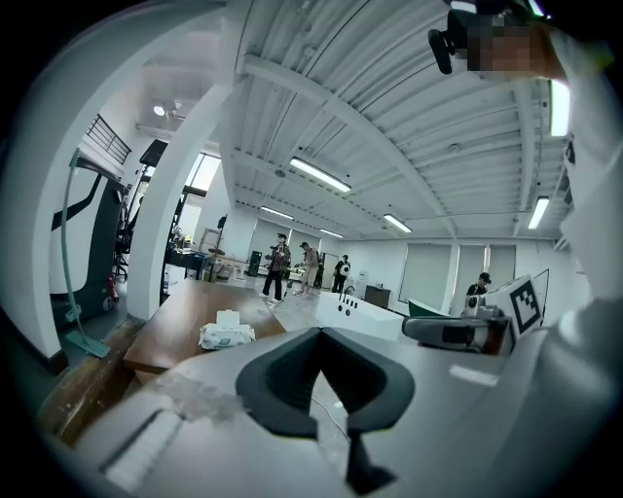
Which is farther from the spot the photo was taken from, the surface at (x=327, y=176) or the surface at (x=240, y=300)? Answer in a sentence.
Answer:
Of the surface at (x=327, y=176) and the surface at (x=240, y=300), the more distant from the viewpoint is the surface at (x=327, y=176).
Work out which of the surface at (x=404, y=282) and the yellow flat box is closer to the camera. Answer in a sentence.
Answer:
This image doesn't seem to have a yellow flat box in it.
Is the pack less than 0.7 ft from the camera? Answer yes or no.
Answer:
No
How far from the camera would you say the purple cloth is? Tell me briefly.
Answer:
This photo doesn't show any purple cloth.
